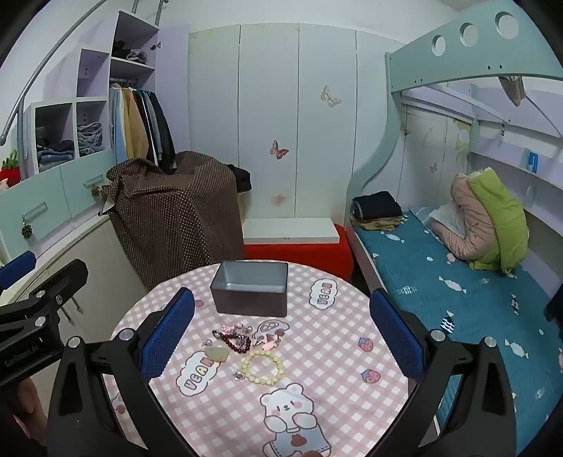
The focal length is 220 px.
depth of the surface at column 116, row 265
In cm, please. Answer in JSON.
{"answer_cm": 80}

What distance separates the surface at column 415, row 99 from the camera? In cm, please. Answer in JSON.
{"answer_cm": 113}

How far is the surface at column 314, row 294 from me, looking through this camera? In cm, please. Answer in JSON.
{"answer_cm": 45}

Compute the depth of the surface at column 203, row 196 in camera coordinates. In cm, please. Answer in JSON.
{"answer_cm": 85}

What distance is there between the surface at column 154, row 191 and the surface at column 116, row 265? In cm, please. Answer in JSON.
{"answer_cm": 43}

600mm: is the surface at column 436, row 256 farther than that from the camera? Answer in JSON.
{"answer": true}

